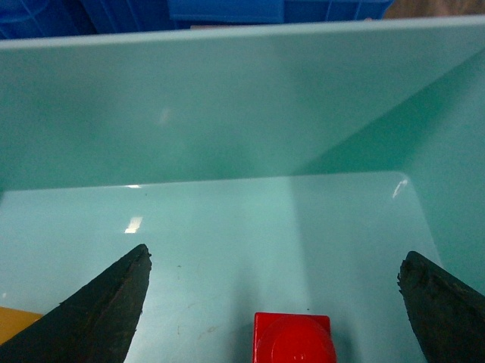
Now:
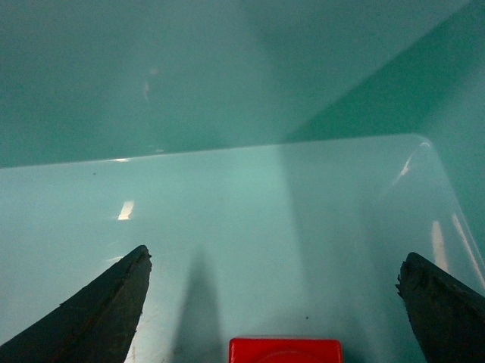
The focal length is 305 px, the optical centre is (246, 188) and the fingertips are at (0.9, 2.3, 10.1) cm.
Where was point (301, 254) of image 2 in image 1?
[304, 261]
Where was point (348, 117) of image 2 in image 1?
[347, 156]
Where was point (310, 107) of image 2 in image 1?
[318, 148]
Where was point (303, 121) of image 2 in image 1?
[312, 158]
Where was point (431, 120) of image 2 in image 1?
[410, 160]
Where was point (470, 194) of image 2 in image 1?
[437, 222]
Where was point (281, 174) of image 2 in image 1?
[290, 199]
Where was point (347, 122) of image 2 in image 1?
[346, 160]
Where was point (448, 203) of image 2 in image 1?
[421, 228]
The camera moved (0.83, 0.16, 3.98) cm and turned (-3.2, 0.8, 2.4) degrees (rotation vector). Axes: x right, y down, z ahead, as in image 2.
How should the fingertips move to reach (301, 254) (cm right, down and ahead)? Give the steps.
Match in image 1: (304, 261)
Lens distortion: small
Corrected for the turn = (304, 261) rotated by (3.2, -0.8, -2.4) degrees = (302, 241)
Disparity in y = 241 - 254 = -13 px
Pixels from centre = 241 - 188 = 53 px
Depth = (focal length · move down - pixels from centre · move ahead) / disparity = (305 · 0.16 - 53 · 3.98) / (-13) = (48.8 - 210.94) / (-13) = -162.14 / (-13) = 12.5 cm
Right of the camera = (x - centre x) · depth / focal length = (301 - 246) · 12.5 / 305 = 2.3 cm
Down from the camera = (y - centre y) · depth / focal length = (254 - 188) · 12.5 / 305 = 2.7 cm
From the fingertips = (right, down, depth) - fingertips = (2.3, 2.7, 12.5) - (0.9, 2.3, 10.1) = (1.4, 0.4, 2.4) cm
Would closing now pinch that exact spot? no
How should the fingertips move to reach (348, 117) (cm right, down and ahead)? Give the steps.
Match in image 1: (347, 156)
Lens distortion: small
Corrected for the turn = (347, 156) rotated by (3.2, -0.8, -2.4) degrees = (341, 135)
Disparity in y = 135 - 117 = 18 px
Pixels from centre = 135 - 188 = -53 px
Depth = (focal length · move down - pixels from centre · move ahead) / disparity = (305 · 0.16 - (-53) · 3.98) / 18 = (48.8 - (-210.94)) / 18 = 259.74 / 18 = 14.4 cm
Right of the camera = (x - centre x) · depth / focal length = (348 - 246) · 14.4 / 305 = 4.8 cm
Down from the camera = (y - centre y) · depth / focal length = (117 - 188) · 14.4 / 305 = -3.4 cm
From the fingertips = (right, down, depth) - fingertips = (4.8, -3.4, 14.4) - (0.9, 2.3, 10.1) = (3.9, -5.7, 4.3) cm
Would closing now pinch that exact spot? no
